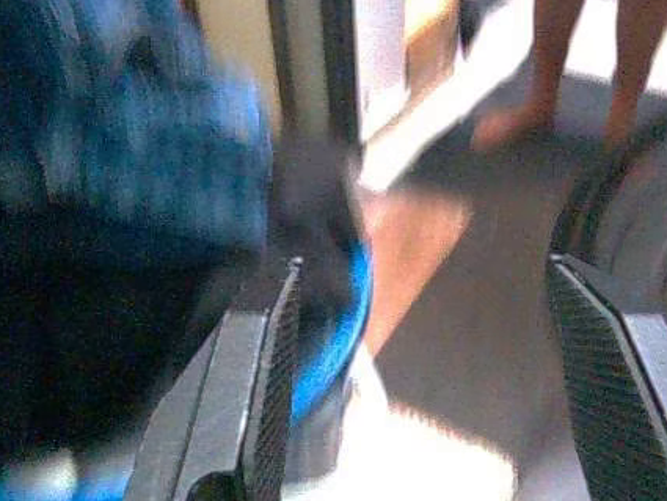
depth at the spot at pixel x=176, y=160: 330 mm
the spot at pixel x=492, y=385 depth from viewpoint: 904 mm
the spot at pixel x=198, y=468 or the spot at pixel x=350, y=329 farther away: the spot at pixel x=350, y=329
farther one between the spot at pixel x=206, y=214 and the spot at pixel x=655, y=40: the spot at pixel x=655, y=40
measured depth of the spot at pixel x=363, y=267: 410 mm
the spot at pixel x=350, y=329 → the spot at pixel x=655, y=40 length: 1024 mm
